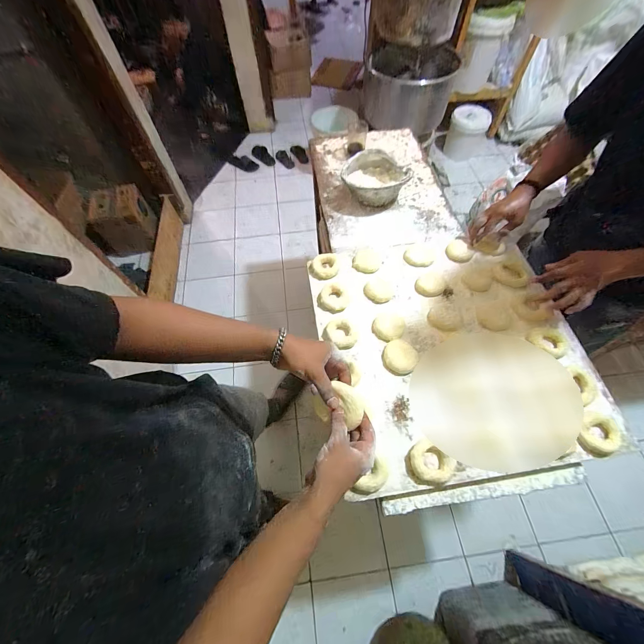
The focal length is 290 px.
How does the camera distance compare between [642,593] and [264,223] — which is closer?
[642,593]

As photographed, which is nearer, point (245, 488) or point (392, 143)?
point (245, 488)

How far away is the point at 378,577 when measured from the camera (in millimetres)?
1103

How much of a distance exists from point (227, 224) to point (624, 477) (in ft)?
8.86

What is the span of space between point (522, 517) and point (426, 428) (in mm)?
1161

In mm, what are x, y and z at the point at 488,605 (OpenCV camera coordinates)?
(565, 961, 971)

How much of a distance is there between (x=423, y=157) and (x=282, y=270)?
1.08 metres

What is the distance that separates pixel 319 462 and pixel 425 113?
2.12m

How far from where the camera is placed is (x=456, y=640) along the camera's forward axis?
85.8 cm

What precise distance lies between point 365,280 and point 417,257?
0.17 meters

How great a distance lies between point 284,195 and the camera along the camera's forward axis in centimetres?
224.6

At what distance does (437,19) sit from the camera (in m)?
1.56

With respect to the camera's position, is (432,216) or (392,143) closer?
(432,216)

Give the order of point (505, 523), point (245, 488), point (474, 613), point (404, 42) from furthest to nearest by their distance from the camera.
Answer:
point (404, 42) → point (505, 523) → point (474, 613) → point (245, 488)

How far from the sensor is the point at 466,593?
106.5 centimetres

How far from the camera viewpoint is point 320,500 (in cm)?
35.5

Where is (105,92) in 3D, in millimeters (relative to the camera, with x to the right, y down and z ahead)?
(-1008, -1071, 1337)

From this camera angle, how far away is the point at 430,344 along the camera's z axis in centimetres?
65.9

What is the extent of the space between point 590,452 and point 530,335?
249 millimetres

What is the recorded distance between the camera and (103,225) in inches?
74.02

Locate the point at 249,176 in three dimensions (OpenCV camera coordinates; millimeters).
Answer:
(-595, -1201, 2368)

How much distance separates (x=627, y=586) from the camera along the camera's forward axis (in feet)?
2.52

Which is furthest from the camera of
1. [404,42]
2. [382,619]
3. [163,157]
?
[163,157]
